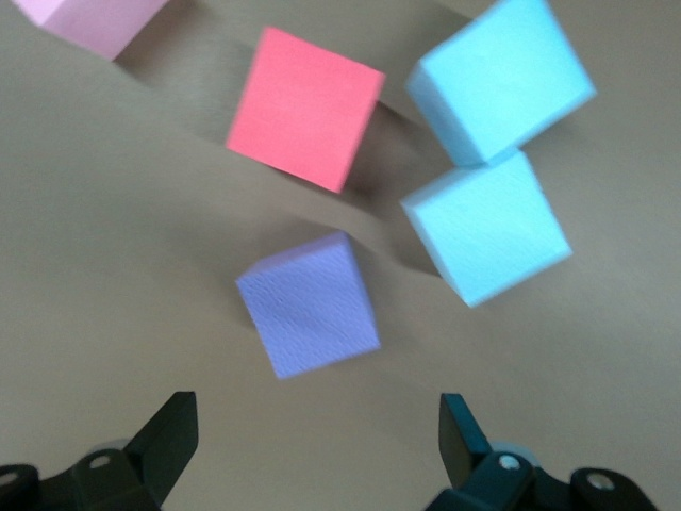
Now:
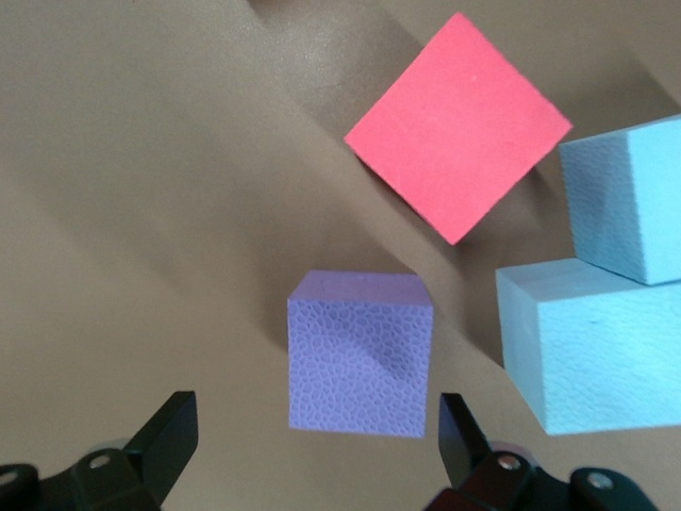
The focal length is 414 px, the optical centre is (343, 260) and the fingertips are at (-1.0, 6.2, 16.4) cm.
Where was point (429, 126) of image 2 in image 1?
[281, 114]
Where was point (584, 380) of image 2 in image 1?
[475, 254]
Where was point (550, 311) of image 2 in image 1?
[430, 213]
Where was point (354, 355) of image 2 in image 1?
[302, 304]
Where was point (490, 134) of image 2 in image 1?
[324, 102]
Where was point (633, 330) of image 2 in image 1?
[494, 202]
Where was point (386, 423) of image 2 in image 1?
[347, 345]
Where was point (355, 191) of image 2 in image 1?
[268, 184]
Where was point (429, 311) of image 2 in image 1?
[342, 248]
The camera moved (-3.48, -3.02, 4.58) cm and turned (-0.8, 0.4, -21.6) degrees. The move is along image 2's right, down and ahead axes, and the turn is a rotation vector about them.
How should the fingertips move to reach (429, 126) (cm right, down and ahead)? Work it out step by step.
In image 1: (281, 114)
Lens distortion: small
Without the rotation = (281, 114) rotated by (0.8, -0.4, 21.6) degrees = (337, 94)
Shift in x = 337 − 429 = -92 px
Pixels from centre = 337 − 343 = -6 px
Depth = (focal length × move right − pixels from centre × move ahead) / shift = (414 × (-3.48) − (-6) × 4.58) / (-92) = (-1440.72 − (-27.48)) / (-92) = -1413.24 / (-92) = 15.4 cm
Right of the camera = (x − centre x) × depth / focal length = (429 − 343) × 15.4 / 414 = 3.2 cm
Down from the camera = (y − centre y) × depth / focal length = (126 − 260) × 15.4 / 414 = -5.0 cm
From the fingertips = (right, down, depth) − fingertips = (3.2, -5.0, 15.4) − (-1.0, 6.2, 16.4) = (4.2, -11.2, -1.0) cm
Would closing now pinch that exact spot? no
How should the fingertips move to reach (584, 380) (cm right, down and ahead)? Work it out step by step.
In image 1: (475, 254)
Lens distortion: small
Without the rotation = (475, 254) rotated by (0.8, -0.4, 21.6) degrees = (466, 297)
Shift in x = 466 − 584 = -118 px
Pixels from centre = 466 − 343 = 123 px
Depth = (focal length × move right − pixels from centre × move ahead) / shift = (414 × (-3.48) − 123 × 4.58) / (-118) = (-1440.72 − 563.34) / (-118) = -2004.06 / (-118) = 17.0 cm
Right of the camera ≈ 10.1 cm
Down from the camera ≈ 5.0 cm
From the fingertips = (right, down, depth) − fingertips = (10.1, 5.0, 17.0) − (-1.0, 6.2, 16.4) = (11.1, -1.2, 0.6) cm
Would closing now pinch that exact spot? no
